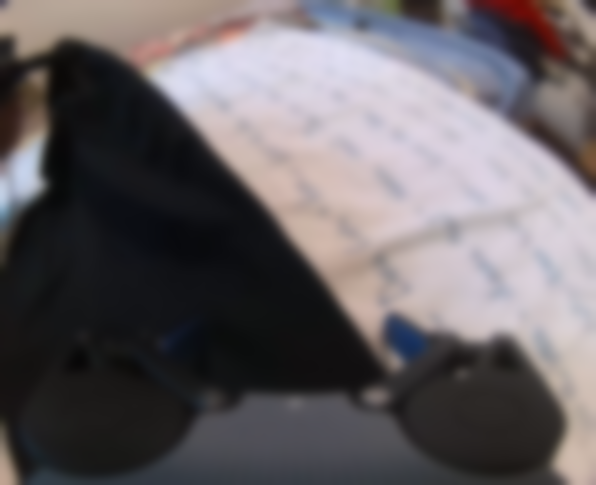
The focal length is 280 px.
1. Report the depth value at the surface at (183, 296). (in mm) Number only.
179
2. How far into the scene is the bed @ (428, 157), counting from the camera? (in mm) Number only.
258
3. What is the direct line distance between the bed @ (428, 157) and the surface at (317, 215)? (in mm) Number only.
144
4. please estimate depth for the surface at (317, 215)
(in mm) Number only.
224
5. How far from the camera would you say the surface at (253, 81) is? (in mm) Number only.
402
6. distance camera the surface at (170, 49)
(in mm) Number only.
818
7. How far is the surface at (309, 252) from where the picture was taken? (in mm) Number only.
205
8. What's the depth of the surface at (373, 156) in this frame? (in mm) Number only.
261
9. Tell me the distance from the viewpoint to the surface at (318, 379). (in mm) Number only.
156
